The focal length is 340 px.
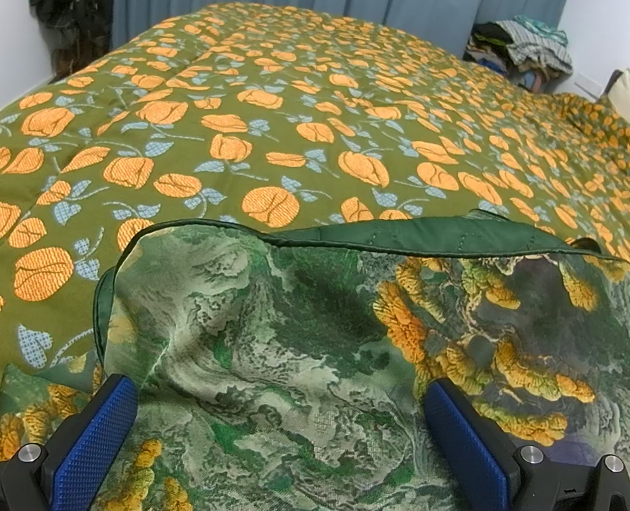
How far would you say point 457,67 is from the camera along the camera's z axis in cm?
95.3

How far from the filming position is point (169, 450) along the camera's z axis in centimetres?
8.5

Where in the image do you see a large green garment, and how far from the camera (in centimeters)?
(310, 360), 10.8 centimeters

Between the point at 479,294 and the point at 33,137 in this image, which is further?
the point at 33,137

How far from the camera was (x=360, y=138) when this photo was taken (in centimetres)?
31.0

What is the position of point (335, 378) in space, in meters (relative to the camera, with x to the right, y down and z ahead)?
(0.007, 0.039, 0.105)

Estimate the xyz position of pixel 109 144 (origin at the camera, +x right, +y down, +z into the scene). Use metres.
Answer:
(-0.145, -0.084, 0.205)

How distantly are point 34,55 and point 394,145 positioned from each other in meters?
2.271

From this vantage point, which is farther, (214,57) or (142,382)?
(214,57)

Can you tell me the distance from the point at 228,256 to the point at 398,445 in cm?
8.6

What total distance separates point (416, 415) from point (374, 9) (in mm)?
2289

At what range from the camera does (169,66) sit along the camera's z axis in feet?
1.228

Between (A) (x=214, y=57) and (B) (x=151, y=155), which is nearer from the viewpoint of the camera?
(B) (x=151, y=155)

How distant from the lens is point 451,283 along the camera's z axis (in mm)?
135

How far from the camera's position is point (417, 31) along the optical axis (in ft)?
5.704

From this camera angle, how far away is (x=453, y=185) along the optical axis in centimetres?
30.1

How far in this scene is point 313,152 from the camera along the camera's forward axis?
26.4 cm

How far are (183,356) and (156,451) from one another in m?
0.033

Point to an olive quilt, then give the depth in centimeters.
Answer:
(281,100), 32.6 centimeters
